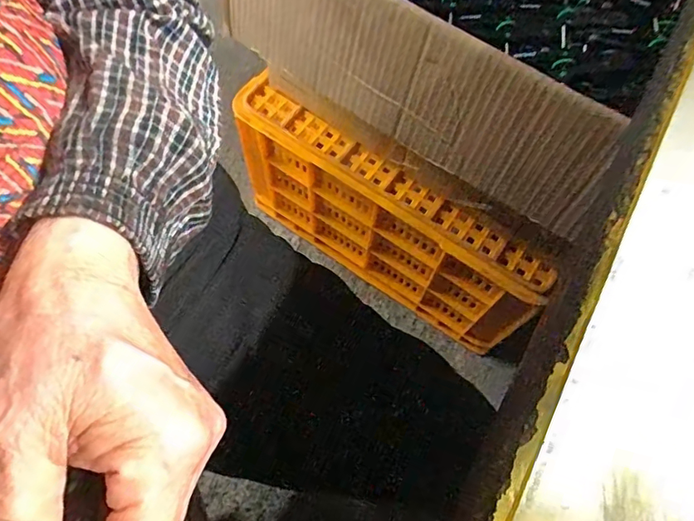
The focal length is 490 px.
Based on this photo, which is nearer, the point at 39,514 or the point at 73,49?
the point at 39,514

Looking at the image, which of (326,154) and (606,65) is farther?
(326,154)

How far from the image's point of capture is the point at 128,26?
0.236m

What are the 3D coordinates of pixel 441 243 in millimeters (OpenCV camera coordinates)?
(114, -21, 597)

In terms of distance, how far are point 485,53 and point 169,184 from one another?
0.278 metres

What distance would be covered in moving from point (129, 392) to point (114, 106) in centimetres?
12.2

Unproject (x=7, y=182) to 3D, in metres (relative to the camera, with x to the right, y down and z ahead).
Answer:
(-0.126, -0.029, 0.183)

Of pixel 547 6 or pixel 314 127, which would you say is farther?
pixel 314 127

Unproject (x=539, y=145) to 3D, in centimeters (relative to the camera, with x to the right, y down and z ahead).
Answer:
(15.7, -9.4, 40.3)

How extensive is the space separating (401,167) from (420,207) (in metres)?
0.055

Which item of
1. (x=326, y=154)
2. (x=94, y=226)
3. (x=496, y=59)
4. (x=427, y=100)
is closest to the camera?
(x=94, y=226)

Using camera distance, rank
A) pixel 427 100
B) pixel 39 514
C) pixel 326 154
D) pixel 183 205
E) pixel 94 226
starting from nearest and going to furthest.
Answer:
pixel 39 514 < pixel 94 226 < pixel 183 205 < pixel 427 100 < pixel 326 154

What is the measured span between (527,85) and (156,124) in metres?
0.279

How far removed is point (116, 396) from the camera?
5.71 inches

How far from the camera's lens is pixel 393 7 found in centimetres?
39.5

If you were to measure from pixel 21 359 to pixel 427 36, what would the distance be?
356 millimetres

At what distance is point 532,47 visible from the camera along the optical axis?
40.4cm

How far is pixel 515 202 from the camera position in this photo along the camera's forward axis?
458 millimetres

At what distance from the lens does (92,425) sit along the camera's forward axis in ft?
0.470

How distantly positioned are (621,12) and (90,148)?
0.455 metres

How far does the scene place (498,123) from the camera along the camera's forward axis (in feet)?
1.336

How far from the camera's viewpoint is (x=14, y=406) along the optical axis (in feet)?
0.465

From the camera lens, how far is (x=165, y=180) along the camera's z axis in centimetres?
20.6
